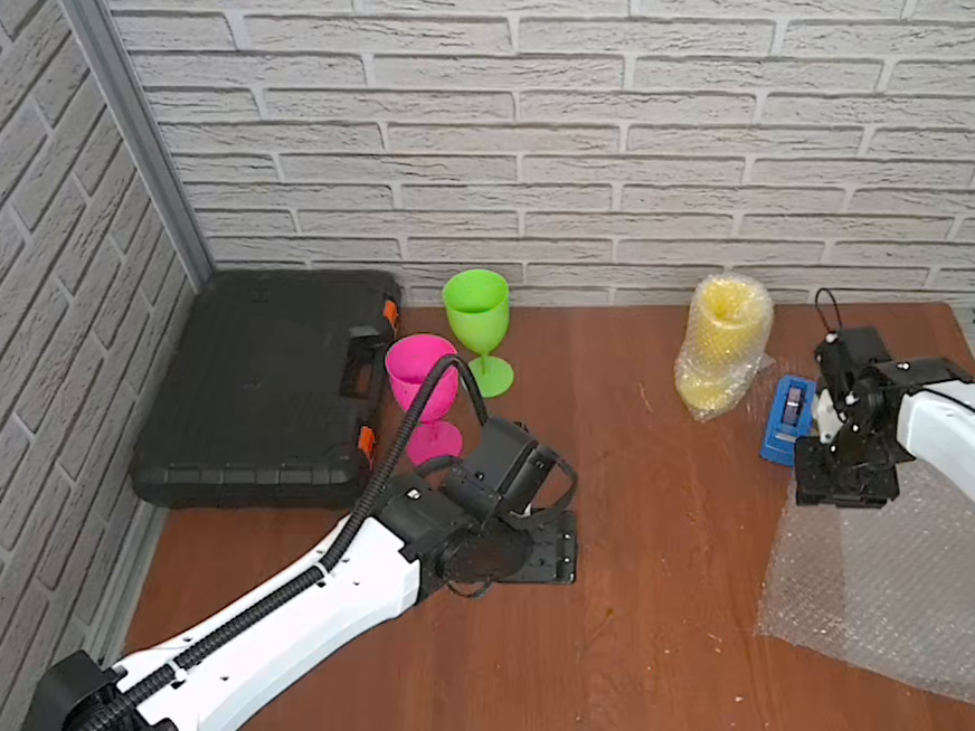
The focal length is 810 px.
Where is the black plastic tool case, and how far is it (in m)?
(270, 390), 1.039 m
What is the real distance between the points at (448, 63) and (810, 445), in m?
0.610
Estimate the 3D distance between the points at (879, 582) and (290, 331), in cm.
82.2
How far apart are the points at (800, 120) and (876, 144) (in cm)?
11.4
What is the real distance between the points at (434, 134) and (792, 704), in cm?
80.5
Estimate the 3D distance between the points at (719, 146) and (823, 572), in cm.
55.1
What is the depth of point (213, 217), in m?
1.136
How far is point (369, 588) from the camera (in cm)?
51.6
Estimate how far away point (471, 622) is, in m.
0.918
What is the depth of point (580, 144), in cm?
105.8
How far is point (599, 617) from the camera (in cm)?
92.5
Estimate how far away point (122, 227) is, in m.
1.004
